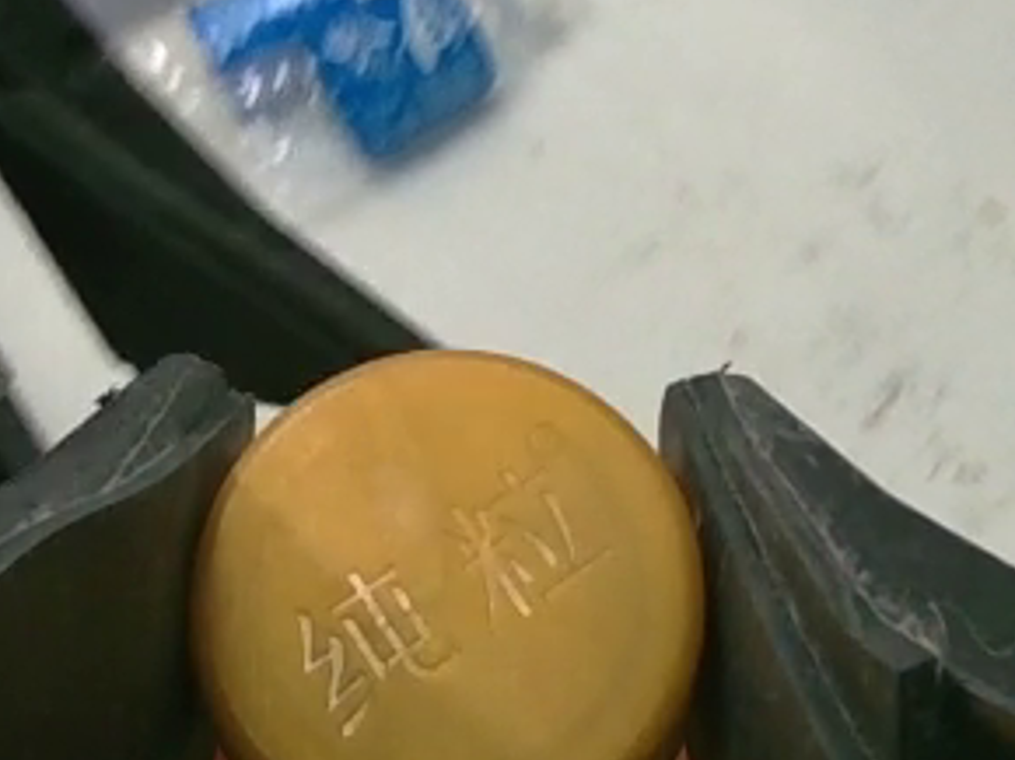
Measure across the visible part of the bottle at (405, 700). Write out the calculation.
True size ≈ 3.4 cm
Opposite edges: (208, 700), (687, 700)
Size in the image = 687 - 208 = 479 px
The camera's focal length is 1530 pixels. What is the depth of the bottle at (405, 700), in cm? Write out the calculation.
Distance from the camera = focal length × true size / size in the image = 1530 × 3.4 / 479 = 10.9 cm
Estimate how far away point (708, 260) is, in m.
0.61
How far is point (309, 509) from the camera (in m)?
0.11
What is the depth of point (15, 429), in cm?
27.2
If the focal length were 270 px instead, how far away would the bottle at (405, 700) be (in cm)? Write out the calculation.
Distance from the camera = focal length × true size / size in the image = 270 × 3.4 / 479 = 1.9 cm
